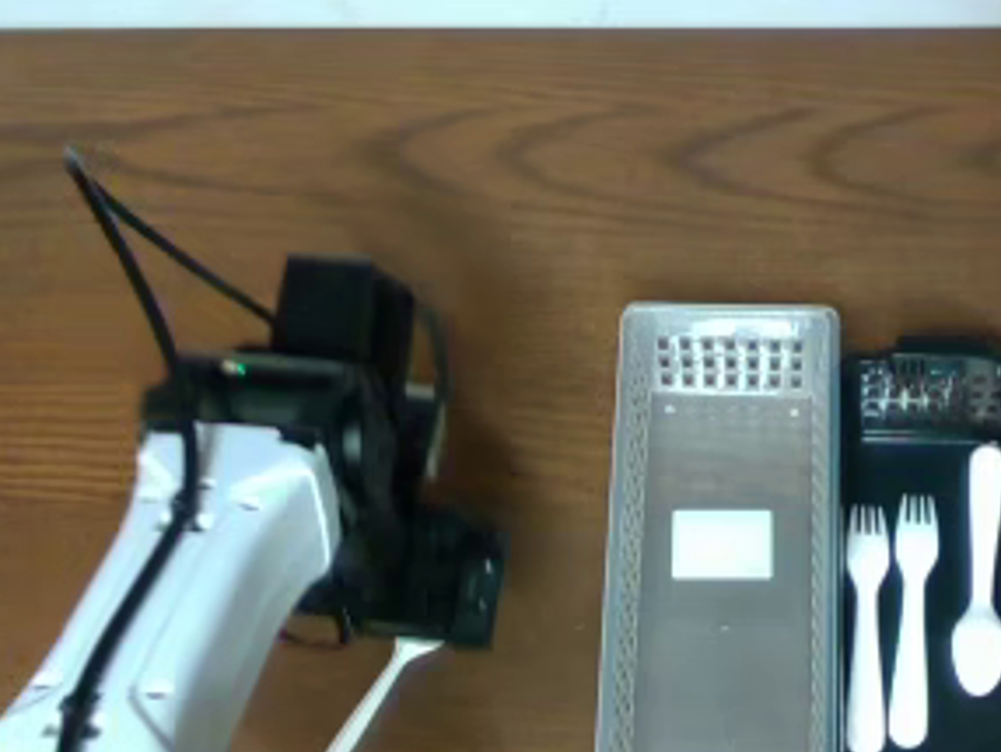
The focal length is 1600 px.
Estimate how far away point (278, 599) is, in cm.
56.9
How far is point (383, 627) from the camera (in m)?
0.775
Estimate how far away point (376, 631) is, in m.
0.780
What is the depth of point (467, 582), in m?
0.799
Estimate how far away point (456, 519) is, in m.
0.786
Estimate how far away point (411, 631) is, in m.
0.776
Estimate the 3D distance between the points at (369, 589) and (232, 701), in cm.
22.0
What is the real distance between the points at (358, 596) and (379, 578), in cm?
1.6
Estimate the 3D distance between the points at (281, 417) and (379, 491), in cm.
6.5
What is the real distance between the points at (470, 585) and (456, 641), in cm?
2.9
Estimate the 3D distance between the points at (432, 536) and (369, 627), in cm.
5.4
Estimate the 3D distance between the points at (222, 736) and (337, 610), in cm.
25.1
